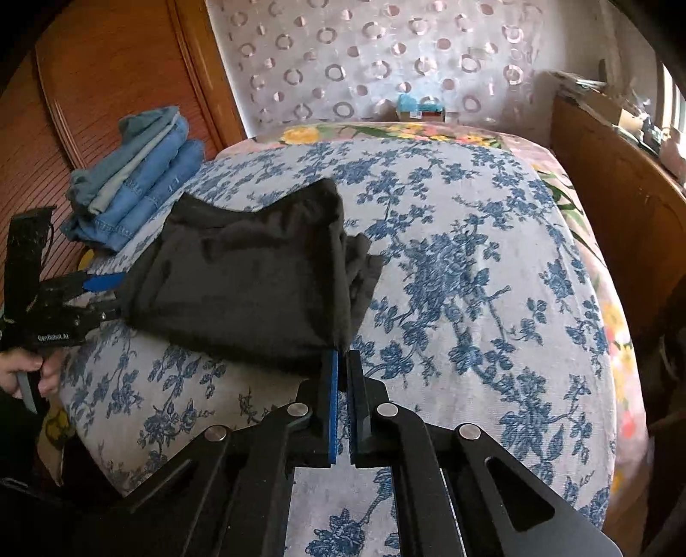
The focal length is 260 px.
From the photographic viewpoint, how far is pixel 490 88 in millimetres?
1114

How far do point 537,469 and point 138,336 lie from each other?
314mm

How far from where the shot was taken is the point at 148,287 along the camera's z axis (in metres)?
0.19

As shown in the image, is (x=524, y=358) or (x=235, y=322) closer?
(x=524, y=358)

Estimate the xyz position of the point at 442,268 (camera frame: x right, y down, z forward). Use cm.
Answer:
(7.4, -2.1, 18.2)

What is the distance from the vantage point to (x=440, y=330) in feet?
0.51

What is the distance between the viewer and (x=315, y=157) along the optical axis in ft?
1.12

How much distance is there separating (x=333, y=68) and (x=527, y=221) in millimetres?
1859

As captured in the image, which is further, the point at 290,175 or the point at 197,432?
the point at 290,175

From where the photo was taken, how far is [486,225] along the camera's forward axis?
0.20 m

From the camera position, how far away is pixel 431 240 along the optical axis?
201 millimetres

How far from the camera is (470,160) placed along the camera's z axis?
279mm

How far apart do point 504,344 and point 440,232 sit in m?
0.11

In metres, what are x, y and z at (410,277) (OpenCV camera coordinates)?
(0.050, -0.014, 0.183)

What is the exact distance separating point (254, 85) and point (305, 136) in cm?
106.1

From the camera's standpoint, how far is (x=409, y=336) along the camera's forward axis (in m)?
0.16

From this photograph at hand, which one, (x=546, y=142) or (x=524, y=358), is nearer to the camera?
(x=524, y=358)

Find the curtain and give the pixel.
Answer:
(386,56)

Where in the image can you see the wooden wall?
(108, 76)
